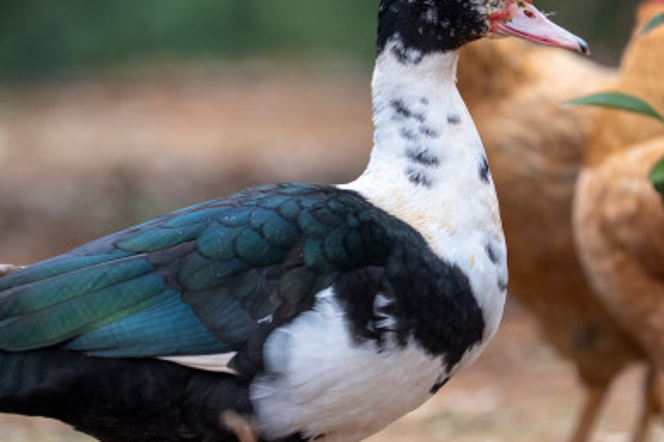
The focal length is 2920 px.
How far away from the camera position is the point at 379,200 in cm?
749

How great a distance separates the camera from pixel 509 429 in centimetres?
1478

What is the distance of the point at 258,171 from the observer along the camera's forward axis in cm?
2361

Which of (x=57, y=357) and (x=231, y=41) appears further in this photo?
(x=231, y=41)

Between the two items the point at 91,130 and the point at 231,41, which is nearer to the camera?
the point at 91,130

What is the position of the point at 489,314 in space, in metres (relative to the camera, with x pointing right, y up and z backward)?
(0.40, -0.24, -7.41)

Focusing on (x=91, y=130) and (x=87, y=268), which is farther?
(x=91, y=130)

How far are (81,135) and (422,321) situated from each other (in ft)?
64.5

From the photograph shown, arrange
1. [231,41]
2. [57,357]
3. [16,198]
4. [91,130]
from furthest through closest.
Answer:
[231,41] → [91,130] → [16,198] → [57,357]

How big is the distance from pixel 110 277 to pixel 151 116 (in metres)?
21.4

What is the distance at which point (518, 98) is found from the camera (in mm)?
12565

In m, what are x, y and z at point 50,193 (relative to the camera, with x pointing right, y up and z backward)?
(-2.22, 0.22, -23.03)

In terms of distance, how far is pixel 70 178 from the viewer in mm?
23654

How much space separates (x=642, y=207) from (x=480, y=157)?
9.67ft

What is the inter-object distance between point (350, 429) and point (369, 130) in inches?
812

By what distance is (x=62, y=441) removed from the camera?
1273 cm

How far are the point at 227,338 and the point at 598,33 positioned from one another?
2491 cm

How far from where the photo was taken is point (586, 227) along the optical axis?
1109 centimetres

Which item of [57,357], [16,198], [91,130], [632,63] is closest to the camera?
[57,357]

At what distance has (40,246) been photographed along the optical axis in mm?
20646

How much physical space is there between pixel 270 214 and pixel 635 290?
3.86 meters

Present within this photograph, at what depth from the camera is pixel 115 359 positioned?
269 inches

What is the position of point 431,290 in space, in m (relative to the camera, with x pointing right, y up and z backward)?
(0.24, -0.17, -7.07)
